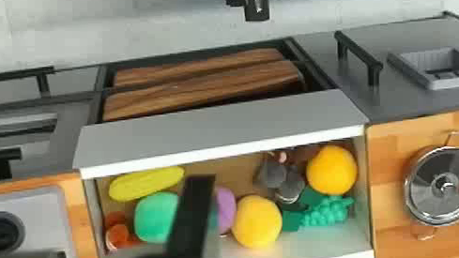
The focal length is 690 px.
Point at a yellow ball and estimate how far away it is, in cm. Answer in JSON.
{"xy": [332, 164], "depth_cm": 84.4}
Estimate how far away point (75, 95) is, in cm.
106.2
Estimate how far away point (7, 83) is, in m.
1.195
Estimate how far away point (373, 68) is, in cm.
97.2
